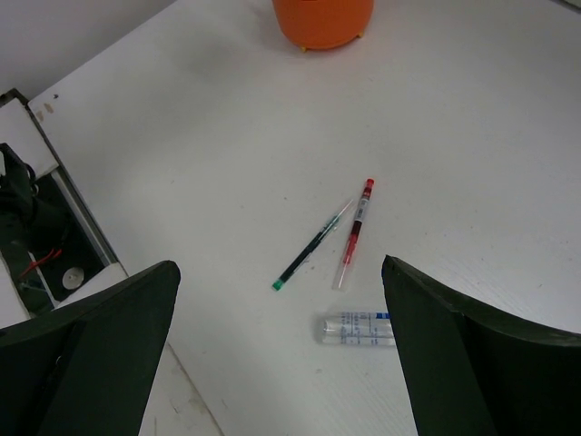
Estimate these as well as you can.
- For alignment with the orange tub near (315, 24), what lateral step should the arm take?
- 39 mm right
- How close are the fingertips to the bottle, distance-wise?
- 233 mm
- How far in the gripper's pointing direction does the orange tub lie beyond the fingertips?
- 433 mm
